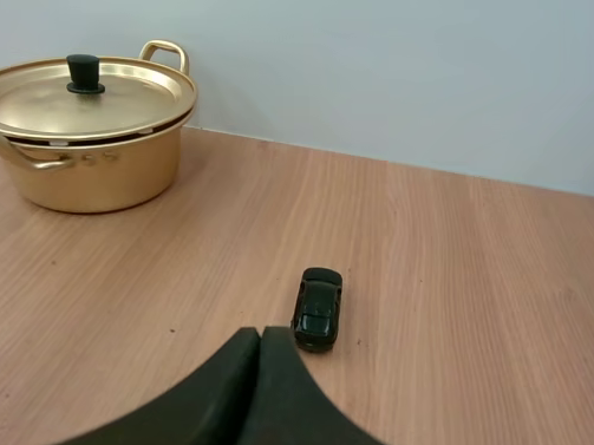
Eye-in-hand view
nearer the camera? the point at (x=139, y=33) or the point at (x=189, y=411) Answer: point at (x=189, y=411)
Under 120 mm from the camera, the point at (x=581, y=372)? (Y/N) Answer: N.
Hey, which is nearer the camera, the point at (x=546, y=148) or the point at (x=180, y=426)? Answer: point at (x=180, y=426)
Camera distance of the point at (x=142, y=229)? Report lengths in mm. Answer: 351
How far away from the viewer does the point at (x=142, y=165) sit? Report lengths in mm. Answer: 348
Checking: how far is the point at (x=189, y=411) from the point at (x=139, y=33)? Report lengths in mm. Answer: 457
